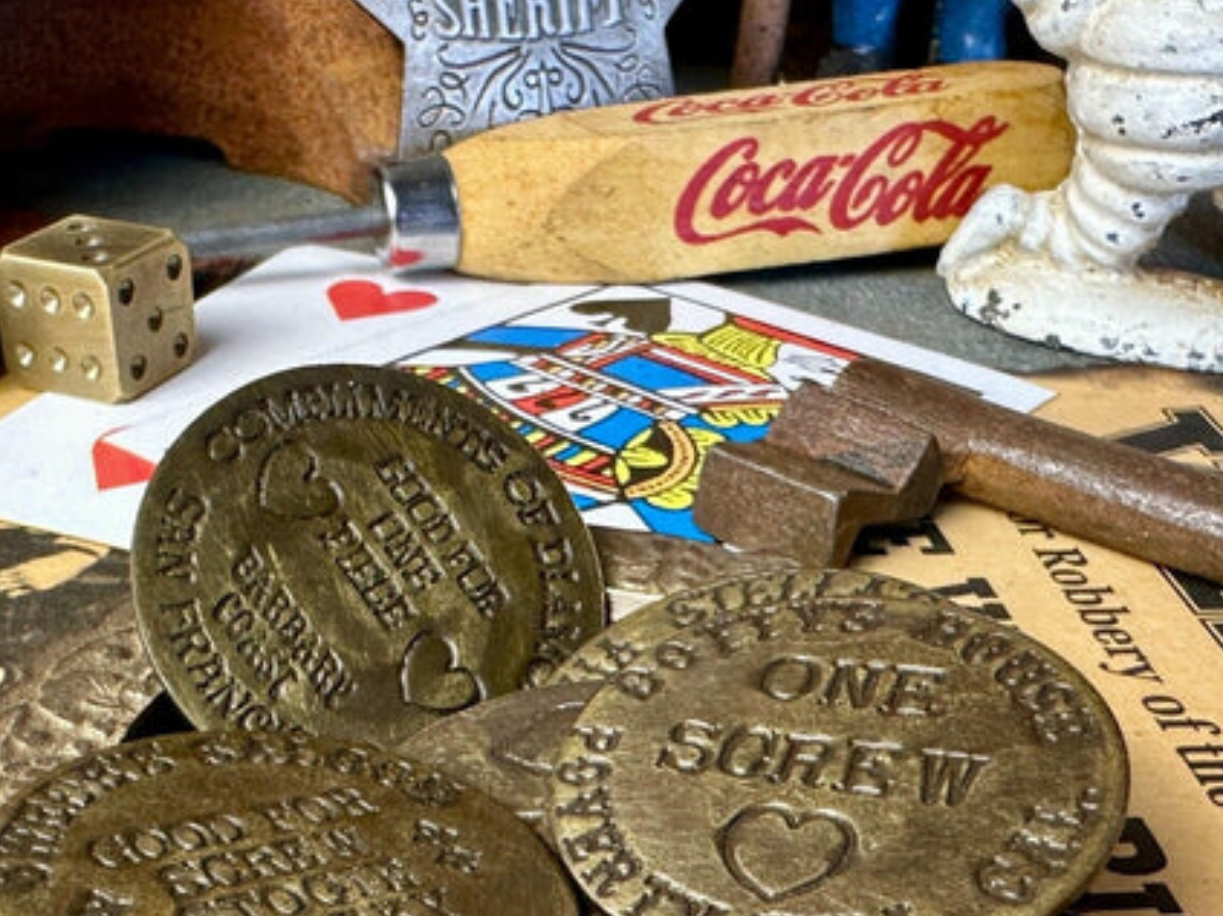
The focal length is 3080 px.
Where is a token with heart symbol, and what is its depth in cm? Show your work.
Location: (834, 781)
Edges: (556, 770), (1123, 793)
Apparent size = sqrt((1123 - 556)**2 + (793 - 770)**2) = 567 px
Real size ~ 3.3 cm
Distance from the camera = focal length * real size / apparent size = 3080 * 3.3 / 567 = 17.9 cm
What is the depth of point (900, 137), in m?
0.290
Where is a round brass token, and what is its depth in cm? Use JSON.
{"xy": [270, 905], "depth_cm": 17.2}
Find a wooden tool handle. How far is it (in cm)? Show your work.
Location: (753, 174)
Edges: (464, 215), (1065, 128)
Apparent size = sqrt((1065 - 464)**2 + (215 - 128)**2) = 607 px
Real size ~ 5.7 cm
Distance from the camera = focal length * real size / apparent size = 3080 * 5.7 / 607 = 28.9 cm
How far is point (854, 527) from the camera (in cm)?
23.3
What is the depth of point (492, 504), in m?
0.212
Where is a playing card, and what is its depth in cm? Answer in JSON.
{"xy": [466, 336], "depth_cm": 27.7}
